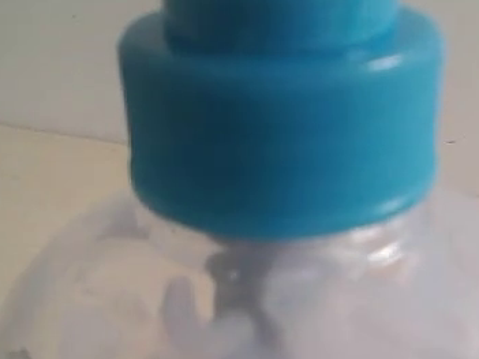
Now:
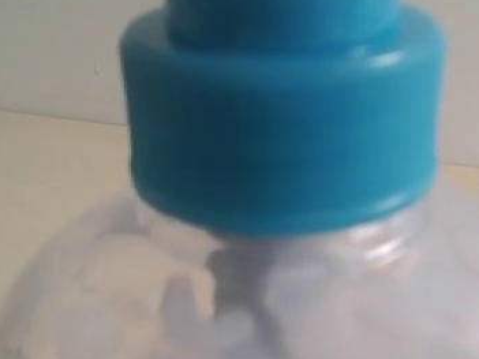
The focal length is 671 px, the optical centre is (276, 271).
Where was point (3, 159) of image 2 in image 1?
[71, 189]
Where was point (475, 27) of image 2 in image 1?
out of view
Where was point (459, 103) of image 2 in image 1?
out of view
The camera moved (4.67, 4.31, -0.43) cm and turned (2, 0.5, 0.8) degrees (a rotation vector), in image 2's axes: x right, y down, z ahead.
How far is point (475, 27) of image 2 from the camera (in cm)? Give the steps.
Same point in image 1: out of view, so can't triangulate
Estimated depth ~ 48.6 cm
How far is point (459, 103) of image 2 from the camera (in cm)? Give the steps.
Same point in image 1: out of view, so can't triangulate
Estimated depth ~ 52.0 cm
